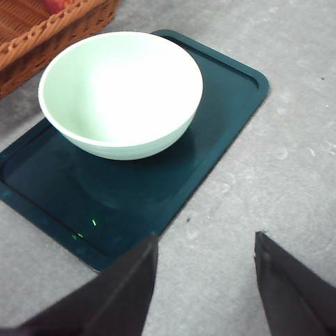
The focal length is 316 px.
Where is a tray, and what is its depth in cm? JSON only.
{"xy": [137, 203], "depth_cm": 27.3}
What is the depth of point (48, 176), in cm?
28.1
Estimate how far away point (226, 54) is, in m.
0.387
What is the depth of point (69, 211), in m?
0.265
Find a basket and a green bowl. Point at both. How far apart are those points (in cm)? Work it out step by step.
Basket: at (42, 36), depth: about 29.5 cm
Green bowl: at (119, 91), depth: about 31.6 cm
Difference in the image plane: about 8.0 cm
Depth difference = 31.6 - 29.5 = 2.1 cm
Straight-line distance = sqrt(difference in the image plane^2 + depth difference^2) = sqrt(8.0^2 + 2.1^2) = 8.3 cm
